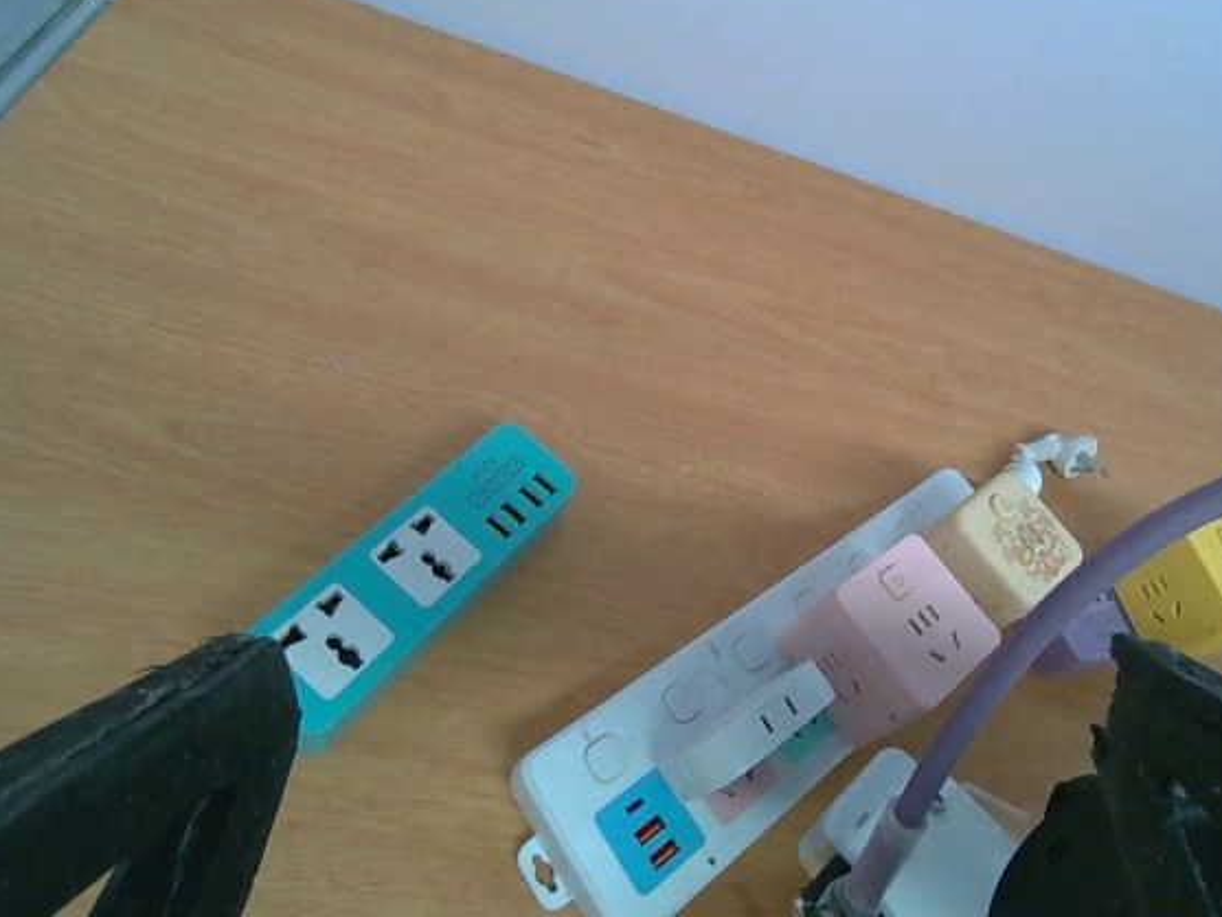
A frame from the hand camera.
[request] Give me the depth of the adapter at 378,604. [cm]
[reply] Maybe 34.0 cm.
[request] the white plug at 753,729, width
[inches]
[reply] I'd say 0.8 in.
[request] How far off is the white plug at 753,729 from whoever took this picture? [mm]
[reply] Estimated at 304 mm.
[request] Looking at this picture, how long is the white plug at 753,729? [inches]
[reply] Estimated 2.7 in.
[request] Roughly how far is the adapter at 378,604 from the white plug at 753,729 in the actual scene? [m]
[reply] Roughly 0.155 m.
